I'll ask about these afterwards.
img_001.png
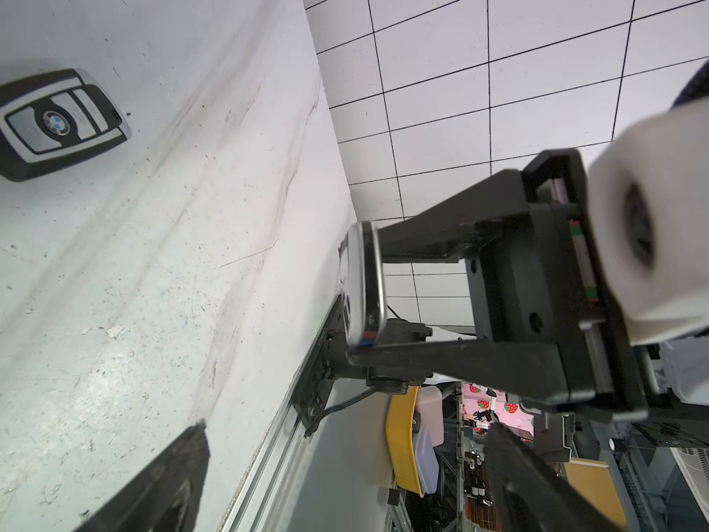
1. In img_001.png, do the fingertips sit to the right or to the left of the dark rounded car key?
Right
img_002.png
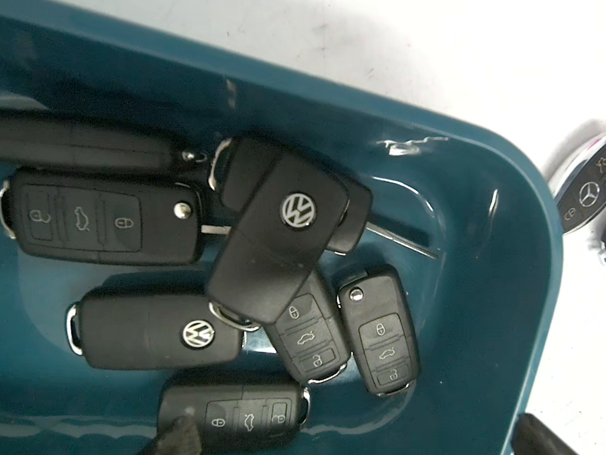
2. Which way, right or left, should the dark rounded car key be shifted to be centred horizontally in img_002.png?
Right
